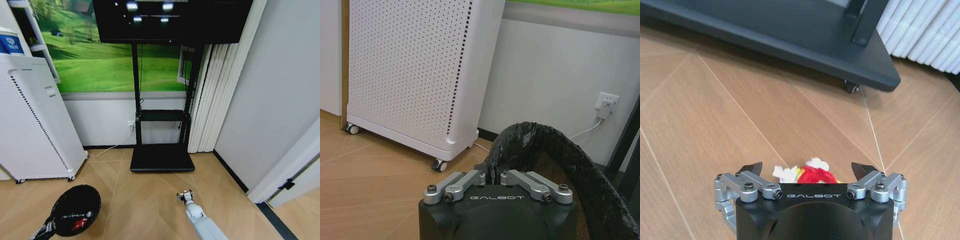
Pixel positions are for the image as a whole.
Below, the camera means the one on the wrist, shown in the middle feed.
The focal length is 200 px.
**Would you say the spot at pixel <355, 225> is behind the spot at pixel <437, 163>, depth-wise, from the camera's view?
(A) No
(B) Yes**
(A) No

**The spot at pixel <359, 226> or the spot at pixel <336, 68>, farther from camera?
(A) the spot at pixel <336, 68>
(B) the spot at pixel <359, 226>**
(A) the spot at pixel <336, 68>

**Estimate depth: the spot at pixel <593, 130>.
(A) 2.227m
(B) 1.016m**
(B) 1.016m

